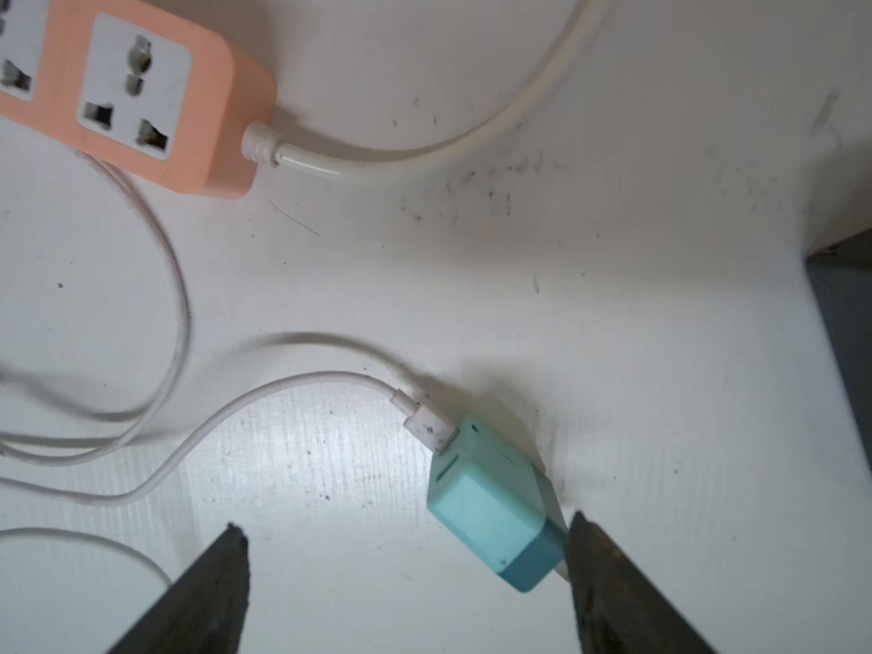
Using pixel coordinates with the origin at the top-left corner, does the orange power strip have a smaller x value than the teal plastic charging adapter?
yes
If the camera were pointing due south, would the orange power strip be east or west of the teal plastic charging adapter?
east
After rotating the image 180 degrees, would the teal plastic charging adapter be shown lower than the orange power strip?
no
